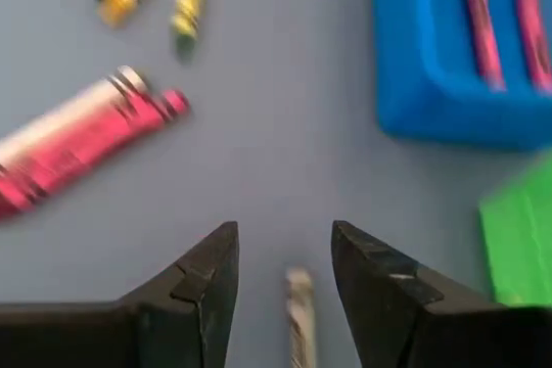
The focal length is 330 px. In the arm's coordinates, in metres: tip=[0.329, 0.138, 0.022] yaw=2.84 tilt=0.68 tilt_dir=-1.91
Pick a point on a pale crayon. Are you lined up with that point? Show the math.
Pale crayon: at (300, 312)
Spot straight below the gripper: (277, 249)
Offset right in the picture: about 0.009 m
Offset up in the picture: about -0.025 m
Picture right, in the arm's axes = (cos(yaw), sin(yaw)) = (cos(2.84), sin(2.84)) = (-0.955, 0.297)
Picture up, in the arm's axes = (-sin(yaw), cos(yaw)) = (-0.297, -0.955)
Move = offset right * picture right + offset up * picture up = 0.009 * (-0.955, 0.297) + (-0.025) * (-0.297, -0.955) = (-0.001, 0.027) m
Goal = tip + move = (0.329, 0.138) + (-0.001, 0.027) = (0.328, 0.165) m
Distance to move = sqrt((-0.001)^2 + 0.027^2) = 0.027 m
Lined up (within 0.02 m)? 0.027 >= 0.02, so no
